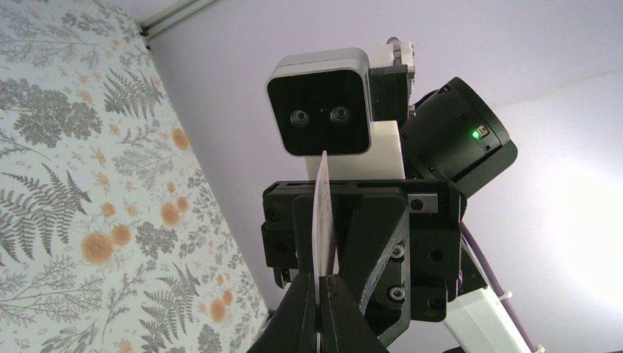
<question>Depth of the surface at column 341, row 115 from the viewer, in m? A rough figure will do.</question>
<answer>roughly 0.14 m</answer>
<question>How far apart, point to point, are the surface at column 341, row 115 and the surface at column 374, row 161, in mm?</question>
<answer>roughly 37 mm</answer>
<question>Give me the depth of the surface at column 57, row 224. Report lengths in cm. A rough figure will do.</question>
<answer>roughly 37 cm</answer>
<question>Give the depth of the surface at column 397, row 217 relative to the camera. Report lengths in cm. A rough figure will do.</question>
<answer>roughly 13 cm</answer>
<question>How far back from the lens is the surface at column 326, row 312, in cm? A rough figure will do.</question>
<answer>roughly 7 cm</answer>
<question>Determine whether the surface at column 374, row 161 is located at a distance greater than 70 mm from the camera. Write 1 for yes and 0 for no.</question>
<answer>1</answer>
